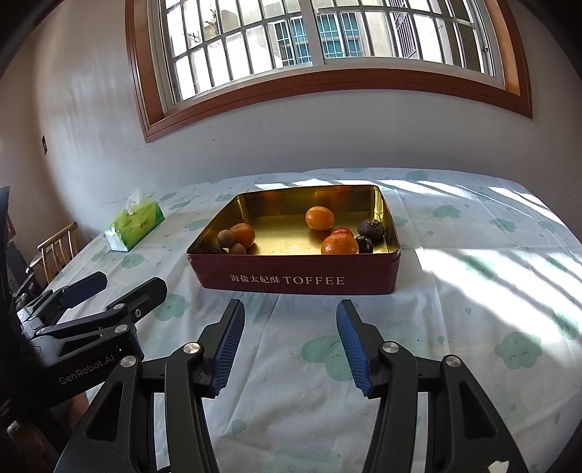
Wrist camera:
Work out how far point <272, 296> is from the camera's viewpoint. [meters]
0.236
Find the distance between point <174, 183> and the camera. [meters]
0.876
Depth comparison between point <112, 326> and point <449, 217>: which is farther?
point <449, 217>
Seen from the camera, which is farther off, point <287, 206> or point <325, 300>?
point <287, 206>
Tell me how far into the scene point <140, 190> sits, measured from the camera. [meters]
0.411
Quick check: how far is point <140, 190> from point <272, 296>? [meters]
0.402
